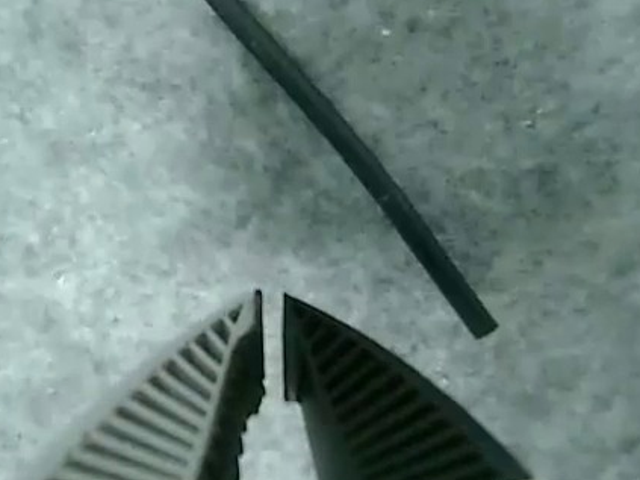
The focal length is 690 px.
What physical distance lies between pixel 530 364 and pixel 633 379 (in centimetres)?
2.0

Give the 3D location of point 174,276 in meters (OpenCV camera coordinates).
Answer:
(-0.029, 0.007, 0.140)

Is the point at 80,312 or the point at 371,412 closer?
the point at 371,412

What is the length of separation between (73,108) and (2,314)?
0.157ft

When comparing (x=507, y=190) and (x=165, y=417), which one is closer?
(x=165, y=417)

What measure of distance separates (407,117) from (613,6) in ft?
0.13

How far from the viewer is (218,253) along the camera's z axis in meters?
0.14

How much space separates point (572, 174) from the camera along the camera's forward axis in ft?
0.41

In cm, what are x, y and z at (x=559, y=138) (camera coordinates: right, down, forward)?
(4.4, -1.8, 12.4)

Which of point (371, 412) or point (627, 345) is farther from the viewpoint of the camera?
point (627, 345)

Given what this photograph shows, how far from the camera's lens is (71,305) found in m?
0.14

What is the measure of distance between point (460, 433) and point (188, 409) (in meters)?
0.04

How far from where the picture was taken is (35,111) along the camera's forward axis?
13.2cm

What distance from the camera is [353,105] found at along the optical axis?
0.413ft

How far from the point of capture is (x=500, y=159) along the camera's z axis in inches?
4.97

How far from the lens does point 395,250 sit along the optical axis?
0.439 ft

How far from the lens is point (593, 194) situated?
127 mm

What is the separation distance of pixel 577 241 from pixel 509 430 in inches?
1.67

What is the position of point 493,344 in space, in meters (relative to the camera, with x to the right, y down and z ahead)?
(0.035, 0.021, 0.138)

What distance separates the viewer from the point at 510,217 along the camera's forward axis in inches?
5.10
